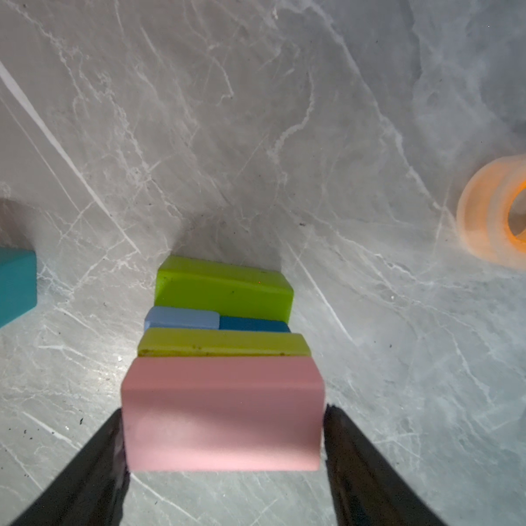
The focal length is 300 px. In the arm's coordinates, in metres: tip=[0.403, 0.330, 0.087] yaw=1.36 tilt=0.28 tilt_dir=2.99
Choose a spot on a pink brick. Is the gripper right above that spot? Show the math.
Pink brick: at (218, 413)
Where the gripper would land: (225, 423)
Gap right in the picture ≈ -0.002 m
Gap up in the picture ≈ 0.008 m
Picture right, in the arm's axes = (cos(yaw), sin(yaw)) = (cos(1.36), sin(1.36)) = (0.209, 0.978)
Picture up, in the arm's axes = (-sin(yaw), cos(yaw)) = (-0.978, 0.209)
Move = gap right · picture right + gap up · picture up = -0.002 · (0.209, 0.978) + 0.008 · (-0.978, 0.209) = (-0.008, 0.000) m
Target = tip + move = (0.403, 0.330) + (-0.008, 0.000) = (0.395, 0.330) m
Distance to move = √((-0.008)² + 0.000²) = 0.008 m
Lined up (within 0.02 m)? 0.008 < 0.02, so yes
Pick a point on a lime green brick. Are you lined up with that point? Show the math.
Lime green brick: at (195, 283)
Where the gripper would land: (225, 423)
Gap right in the picture ≈ -0.014 m
Gap up in the picture ≈ 0.032 m
Picture right, in the arm's axes = (cos(yaw), sin(yaw)) = (cos(1.36), sin(1.36)) = (0.209, 0.978)
Picture up, in the arm's axes = (-sin(yaw), cos(yaw)) = (-0.978, 0.209)
Move = gap right · picture right + gap up · picture up = -0.014 · (0.209, 0.978) + 0.032 · (-0.978, 0.209) = (-0.034, -0.007) m
Target = tip + move = (0.403, 0.330) + (-0.034, -0.007) = (0.369, 0.323) m
Distance to move = √((-0.034)² + (-0.007)²) = 0.035 m
Lined up (within 0.02 m)? 0.035 ≥ 0.02, so no
